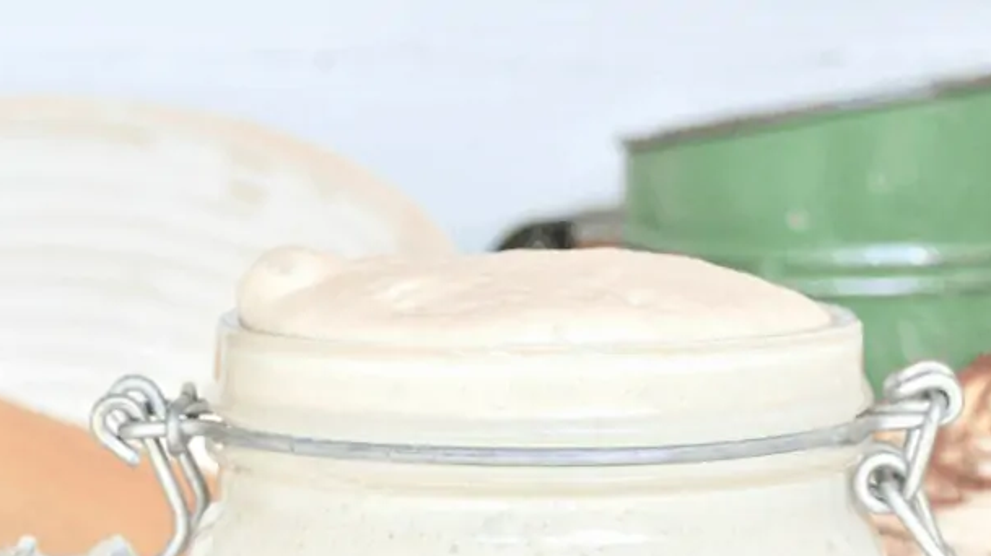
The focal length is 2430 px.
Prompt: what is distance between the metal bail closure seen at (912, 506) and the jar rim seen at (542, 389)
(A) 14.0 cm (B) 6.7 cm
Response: B

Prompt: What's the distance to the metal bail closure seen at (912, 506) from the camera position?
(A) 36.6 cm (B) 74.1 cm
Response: A

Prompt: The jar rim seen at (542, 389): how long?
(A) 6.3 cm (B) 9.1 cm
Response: B

